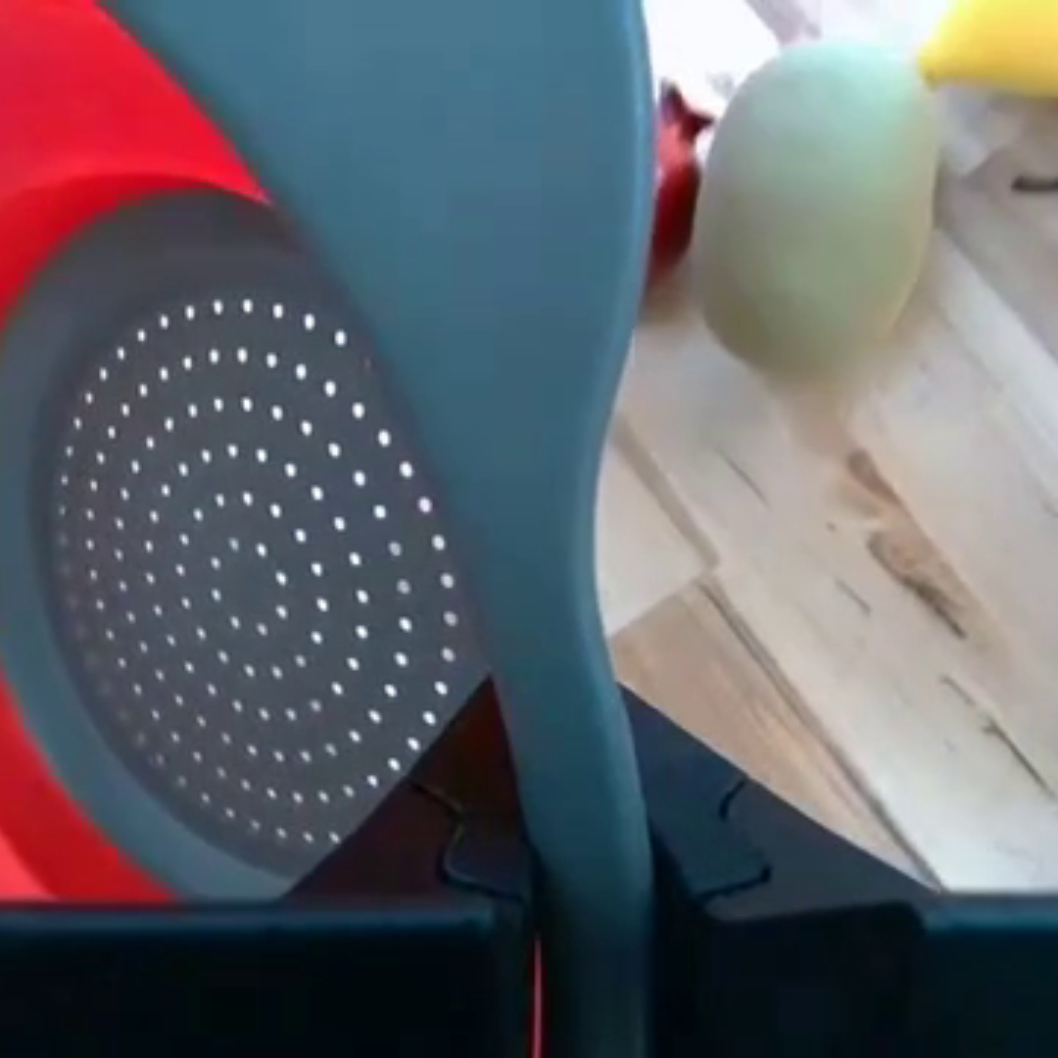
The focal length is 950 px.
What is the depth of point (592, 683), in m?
0.07
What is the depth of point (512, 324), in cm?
6.2
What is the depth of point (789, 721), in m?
0.25
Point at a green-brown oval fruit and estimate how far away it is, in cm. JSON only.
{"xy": [815, 207], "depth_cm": 19.5}
